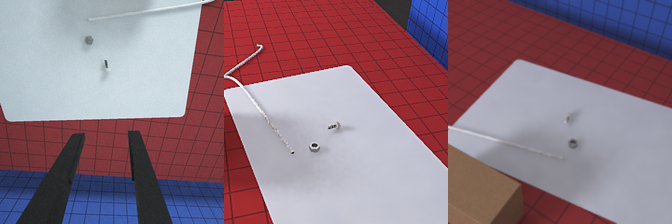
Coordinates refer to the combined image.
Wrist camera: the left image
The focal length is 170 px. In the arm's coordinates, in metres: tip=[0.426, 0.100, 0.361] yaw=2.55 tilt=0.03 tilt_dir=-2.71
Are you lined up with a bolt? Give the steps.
Bolt: at (107, 67)
Spot straight below the gripper: (112, 62)
Gap right in the image ≈ -0.013 m
Gap up in the image ≈ -0.010 m
Image right, in the arm's axes = (cos(yaw), sin(yaw)) = (cos(2.55), sin(2.55)) = (-0.830, 0.558)
Image up, in the arm's axes = (-sin(yaw), cos(yaw)) = (-0.558, -0.830)
Move = gap right · image right + gap up · image up = -0.013 · (-0.830, 0.558) + (-0.010) · (-0.558, -0.830) = (0.016, 0.001) m
Goal = tip + move = (0.426, 0.100) + (0.016, 0.001) = (0.442, 0.101) m
Length of the move = √(0.016² + 0.001²) = 0.016 m
Lined up (within 0.02 m)? 0.016 < 0.02, so yes
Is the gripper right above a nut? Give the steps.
Nut: at (86, 40)
Spot straight below the gripper: (112, 62)
Gap right in the image ≈ -0.051 m
Gap up in the image ≈ 0.047 m
Image right, in the arm's axes = (cos(yaw), sin(yaw)) = (cos(2.55), sin(2.55)) = (-0.830, 0.558)
Image up, in the arm's axes = (-sin(yaw), cos(yaw)) = (-0.558, -0.830)
Move = gap right · image right + gap up · image up = -0.051 · (-0.830, 0.558) + 0.047 · (-0.558, -0.830) = (0.016, -0.067) m
Goal = tip + move = (0.426, 0.100) + (0.016, -0.067) = (0.442, 0.033) m
Length of the move = √(0.016² + (-0.067)²) = 0.069 m
Lined up (within 0.02 m)? 0.069 ≥ 0.02, so no
